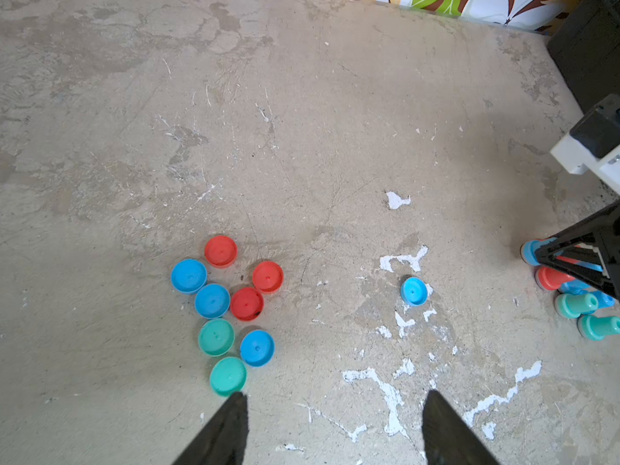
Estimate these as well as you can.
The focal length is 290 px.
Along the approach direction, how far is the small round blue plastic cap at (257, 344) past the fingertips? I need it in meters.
approximately 0.110 m
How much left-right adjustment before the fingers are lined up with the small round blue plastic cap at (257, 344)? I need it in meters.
left: 0.064 m
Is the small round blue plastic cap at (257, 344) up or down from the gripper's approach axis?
down
